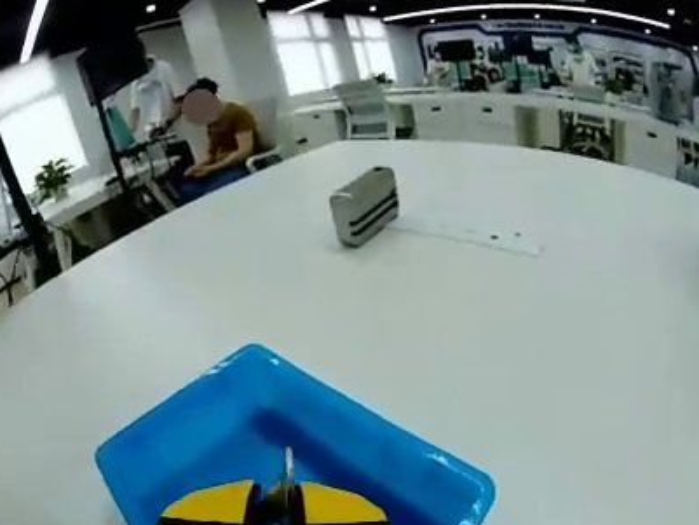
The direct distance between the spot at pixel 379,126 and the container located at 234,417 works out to 2.79 m.
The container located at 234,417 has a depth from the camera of 0.21 m.
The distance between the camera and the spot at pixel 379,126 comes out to 2.73 m.
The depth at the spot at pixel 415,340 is 0.28 m.
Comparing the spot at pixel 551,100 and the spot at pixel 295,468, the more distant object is the spot at pixel 551,100.
